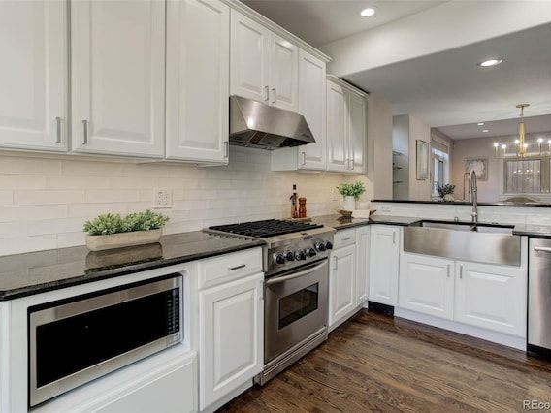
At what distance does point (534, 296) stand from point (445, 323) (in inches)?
28.7

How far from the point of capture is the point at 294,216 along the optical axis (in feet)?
9.89

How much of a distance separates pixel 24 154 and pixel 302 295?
1.80m

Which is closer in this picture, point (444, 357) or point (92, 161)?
point (92, 161)

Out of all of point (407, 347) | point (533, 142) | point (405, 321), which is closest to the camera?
point (407, 347)

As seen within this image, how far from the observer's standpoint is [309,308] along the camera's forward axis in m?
2.31

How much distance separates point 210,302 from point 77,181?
99cm

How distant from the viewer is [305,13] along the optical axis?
2.70 metres

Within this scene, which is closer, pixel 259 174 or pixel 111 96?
pixel 111 96

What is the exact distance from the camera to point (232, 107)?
2057 millimetres

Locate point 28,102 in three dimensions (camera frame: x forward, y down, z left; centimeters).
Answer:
(125, -42, 100)

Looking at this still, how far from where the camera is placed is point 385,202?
3670 millimetres

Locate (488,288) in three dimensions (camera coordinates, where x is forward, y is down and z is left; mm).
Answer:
(2495, 663, -1723)

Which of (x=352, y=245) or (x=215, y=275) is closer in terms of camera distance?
(x=215, y=275)

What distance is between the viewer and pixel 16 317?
101cm

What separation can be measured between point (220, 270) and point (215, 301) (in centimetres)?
17

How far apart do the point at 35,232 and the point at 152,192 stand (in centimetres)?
66

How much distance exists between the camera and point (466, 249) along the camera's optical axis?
2565 mm

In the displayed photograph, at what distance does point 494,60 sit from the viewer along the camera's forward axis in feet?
8.94

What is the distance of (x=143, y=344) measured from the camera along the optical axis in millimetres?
1388

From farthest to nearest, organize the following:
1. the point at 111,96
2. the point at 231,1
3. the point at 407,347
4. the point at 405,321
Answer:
the point at 405,321 > the point at 407,347 > the point at 231,1 > the point at 111,96

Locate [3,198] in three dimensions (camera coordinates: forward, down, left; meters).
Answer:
(1.45, -0.04, 1.28)

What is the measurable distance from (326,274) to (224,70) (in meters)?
1.67
